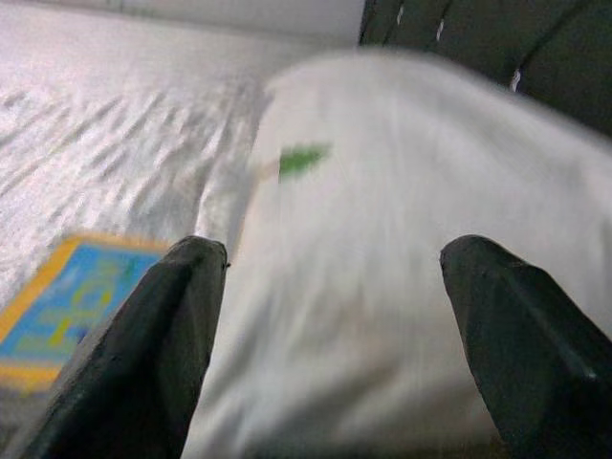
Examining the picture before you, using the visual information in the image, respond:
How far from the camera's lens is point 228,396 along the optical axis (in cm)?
21.7

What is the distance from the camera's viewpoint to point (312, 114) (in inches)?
14.56

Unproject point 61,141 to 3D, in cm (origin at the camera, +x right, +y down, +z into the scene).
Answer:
(-35.6, -12.5, 56.3)

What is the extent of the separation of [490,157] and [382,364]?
16.2 centimetres

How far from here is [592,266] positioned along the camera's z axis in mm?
219

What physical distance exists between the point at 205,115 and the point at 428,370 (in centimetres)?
61.5

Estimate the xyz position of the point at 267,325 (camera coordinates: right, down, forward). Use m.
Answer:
(-0.023, 0.058, 0.227)

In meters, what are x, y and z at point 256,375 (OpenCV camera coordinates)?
(-0.028, 0.084, 0.219)

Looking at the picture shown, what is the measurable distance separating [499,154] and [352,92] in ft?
0.535

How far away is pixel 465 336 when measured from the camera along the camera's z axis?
0.304ft

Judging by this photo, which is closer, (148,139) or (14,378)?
(14,378)

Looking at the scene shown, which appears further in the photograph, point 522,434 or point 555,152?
point 555,152

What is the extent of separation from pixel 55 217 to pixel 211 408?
32.7cm

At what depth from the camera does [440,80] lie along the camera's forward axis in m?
0.400

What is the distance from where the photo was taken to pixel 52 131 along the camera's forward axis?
0.583 metres

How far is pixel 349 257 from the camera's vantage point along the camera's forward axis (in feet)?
0.766

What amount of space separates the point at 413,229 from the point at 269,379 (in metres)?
0.122

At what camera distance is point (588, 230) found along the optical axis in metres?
0.228

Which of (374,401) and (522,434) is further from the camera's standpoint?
(374,401)

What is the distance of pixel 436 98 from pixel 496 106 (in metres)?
0.055

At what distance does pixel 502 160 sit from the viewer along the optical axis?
0.884 ft

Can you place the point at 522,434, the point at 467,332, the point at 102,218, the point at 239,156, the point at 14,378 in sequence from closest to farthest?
the point at 522,434
the point at 467,332
the point at 14,378
the point at 102,218
the point at 239,156

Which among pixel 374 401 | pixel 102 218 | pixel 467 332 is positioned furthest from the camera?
pixel 102 218
